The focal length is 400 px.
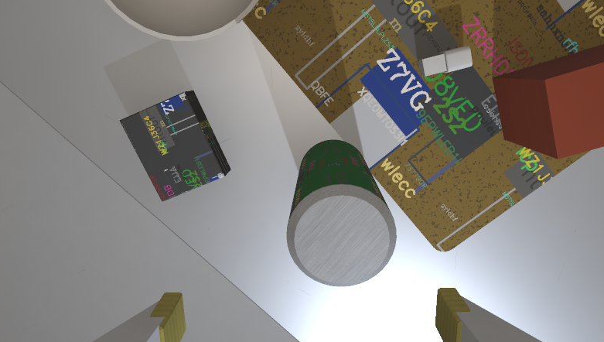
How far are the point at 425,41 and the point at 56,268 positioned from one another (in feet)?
5.033

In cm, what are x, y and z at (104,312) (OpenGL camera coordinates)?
(-71.2, -51.0, -144.1)

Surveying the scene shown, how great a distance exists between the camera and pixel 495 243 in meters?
0.326

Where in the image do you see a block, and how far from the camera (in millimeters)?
(571, 100), 227 millimeters

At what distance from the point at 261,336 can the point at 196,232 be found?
1.232 m

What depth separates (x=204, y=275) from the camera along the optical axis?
138.6cm

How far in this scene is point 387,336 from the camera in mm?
352

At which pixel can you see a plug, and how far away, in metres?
[446,61], 0.276 metres

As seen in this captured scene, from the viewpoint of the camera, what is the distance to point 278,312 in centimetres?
35.1

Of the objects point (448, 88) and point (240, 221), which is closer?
point (448, 88)

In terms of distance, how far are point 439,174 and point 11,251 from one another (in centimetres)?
158.5

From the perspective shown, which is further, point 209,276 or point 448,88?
point 209,276

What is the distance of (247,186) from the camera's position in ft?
1.062

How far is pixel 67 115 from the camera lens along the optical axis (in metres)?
0.316

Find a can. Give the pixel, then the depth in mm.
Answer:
(339,217), 184 mm

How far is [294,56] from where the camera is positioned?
0.973 ft

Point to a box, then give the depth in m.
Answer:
(176, 145), 0.294 m

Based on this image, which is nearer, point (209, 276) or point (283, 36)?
point (283, 36)

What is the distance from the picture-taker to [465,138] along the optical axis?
30.5 cm

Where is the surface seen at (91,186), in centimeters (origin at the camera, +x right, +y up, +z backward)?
(-69.7, -5.0, -132.4)

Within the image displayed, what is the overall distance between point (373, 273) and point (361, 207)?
0.034 m
